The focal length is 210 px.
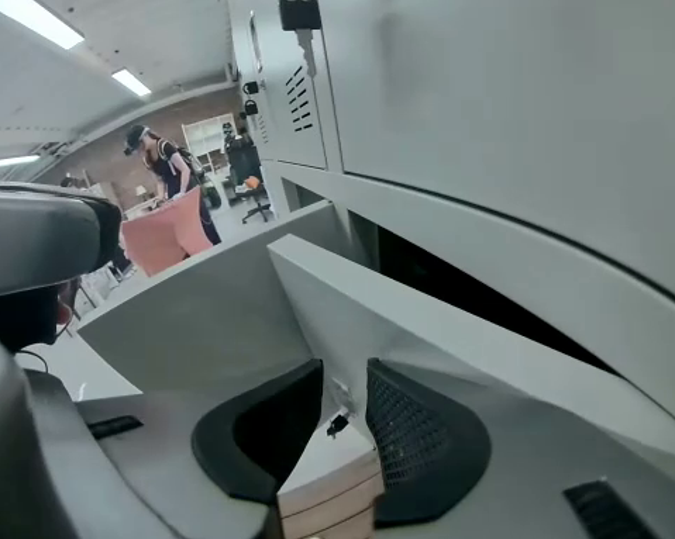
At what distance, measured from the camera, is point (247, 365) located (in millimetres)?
198

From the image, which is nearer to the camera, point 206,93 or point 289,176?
point 289,176

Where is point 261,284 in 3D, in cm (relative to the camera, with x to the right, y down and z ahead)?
(-6.7, 1.4, 18.3)

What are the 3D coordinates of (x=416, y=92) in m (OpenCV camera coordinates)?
(0.033, -0.074, 0.069)

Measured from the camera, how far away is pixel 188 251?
56.23 inches

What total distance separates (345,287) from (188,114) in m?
4.98

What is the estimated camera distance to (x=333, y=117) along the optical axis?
0.14 m

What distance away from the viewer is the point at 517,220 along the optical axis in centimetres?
5.8

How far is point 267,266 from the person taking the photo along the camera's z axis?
0.590ft

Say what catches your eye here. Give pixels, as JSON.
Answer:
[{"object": "grey door panel", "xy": [321, 304]}]

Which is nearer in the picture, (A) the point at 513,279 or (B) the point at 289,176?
(A) the point at 513,279

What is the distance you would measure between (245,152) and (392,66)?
3.39m

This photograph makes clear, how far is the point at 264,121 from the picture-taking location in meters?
0.36

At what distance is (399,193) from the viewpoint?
107 mm

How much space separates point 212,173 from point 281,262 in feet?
15.43

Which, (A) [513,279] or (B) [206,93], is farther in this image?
(B) [206,93]

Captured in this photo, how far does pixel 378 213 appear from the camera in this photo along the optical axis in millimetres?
135

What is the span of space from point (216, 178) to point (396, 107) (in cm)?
470.7
